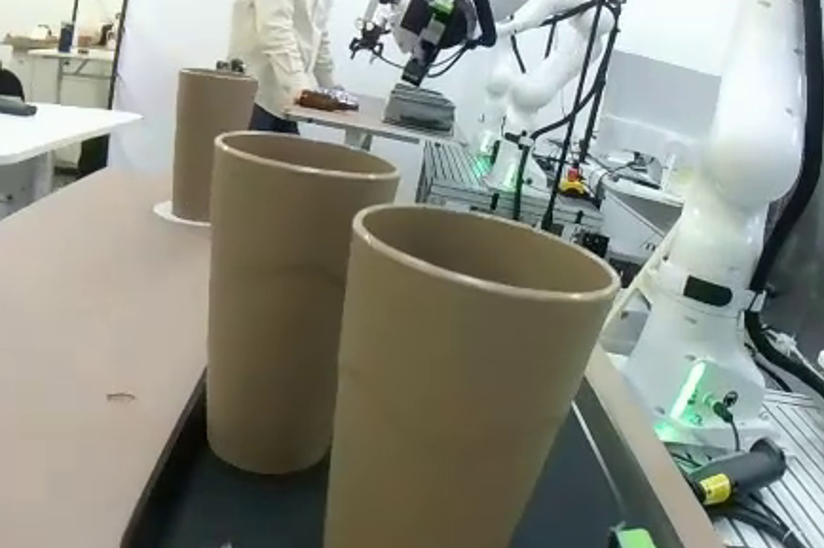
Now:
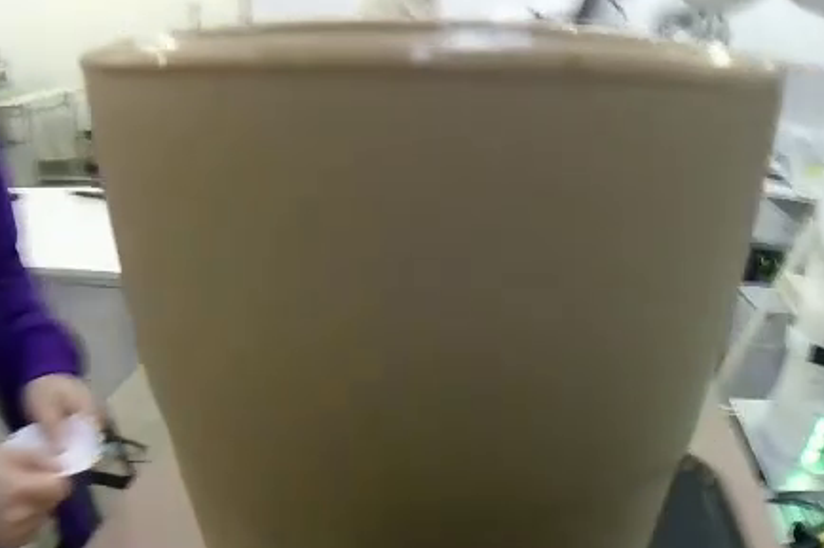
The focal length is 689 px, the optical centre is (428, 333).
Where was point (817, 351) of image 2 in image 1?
[695, 284]
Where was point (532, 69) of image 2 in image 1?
moved
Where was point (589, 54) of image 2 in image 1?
moved
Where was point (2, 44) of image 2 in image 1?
out of view
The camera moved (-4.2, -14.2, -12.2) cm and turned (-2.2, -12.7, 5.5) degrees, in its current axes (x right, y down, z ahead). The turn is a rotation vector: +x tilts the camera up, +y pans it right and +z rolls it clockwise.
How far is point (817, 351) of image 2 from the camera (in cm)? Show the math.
Match in image 1: (695, 284)
Lens distortion: too large to triangulate
Depth ≈ 75.7 cm
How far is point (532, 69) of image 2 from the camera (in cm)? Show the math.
Match in image 1: it moved, so can't triangulate
Depth ≈ 4.8 cm
